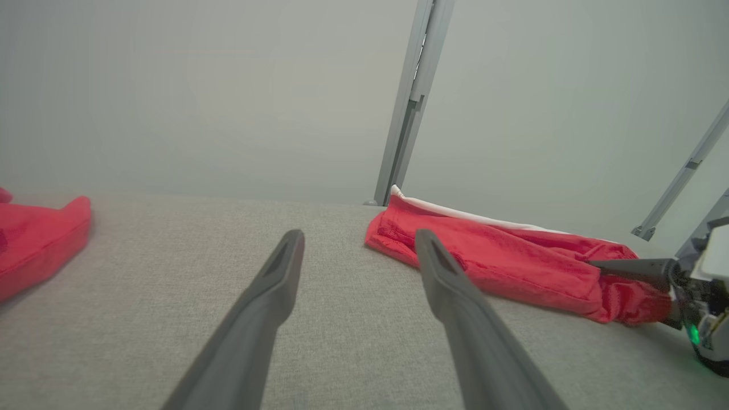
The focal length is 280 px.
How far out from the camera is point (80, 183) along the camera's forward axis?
53.6 cm

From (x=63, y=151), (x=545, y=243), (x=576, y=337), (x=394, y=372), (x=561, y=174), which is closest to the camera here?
(x=394, y=372)

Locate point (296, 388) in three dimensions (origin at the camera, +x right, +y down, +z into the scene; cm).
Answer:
(-3.8, 9.5, 15.5)

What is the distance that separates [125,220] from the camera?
26.4 centimetres

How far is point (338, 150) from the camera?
0.629 metres

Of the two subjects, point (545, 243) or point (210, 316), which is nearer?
point (210, 316)

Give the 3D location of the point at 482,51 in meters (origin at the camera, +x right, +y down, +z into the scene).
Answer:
(0.252, -0.359, 0.590)

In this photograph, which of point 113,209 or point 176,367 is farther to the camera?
point 113,209

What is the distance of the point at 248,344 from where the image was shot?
61 mm

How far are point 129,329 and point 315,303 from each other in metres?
0.116

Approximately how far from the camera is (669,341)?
0.787 feet

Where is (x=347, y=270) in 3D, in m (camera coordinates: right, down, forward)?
(-0.016, 0.046, 0.250)

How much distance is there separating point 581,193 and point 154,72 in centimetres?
112.6

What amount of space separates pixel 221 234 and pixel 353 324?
160 millimetres

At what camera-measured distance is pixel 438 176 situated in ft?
2.379

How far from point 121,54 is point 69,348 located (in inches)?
20.76

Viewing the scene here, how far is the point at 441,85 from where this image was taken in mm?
611

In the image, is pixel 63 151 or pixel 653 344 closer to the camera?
pixel 653 344

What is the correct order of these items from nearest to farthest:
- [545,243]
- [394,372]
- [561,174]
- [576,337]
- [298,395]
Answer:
[298,395]
[394,372]
[576,337]
[545,243]
[561,174]

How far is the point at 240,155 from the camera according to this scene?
1.921 feet

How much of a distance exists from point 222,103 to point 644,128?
3.653 ft

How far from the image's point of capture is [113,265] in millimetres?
208

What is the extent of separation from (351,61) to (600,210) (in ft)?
3.053
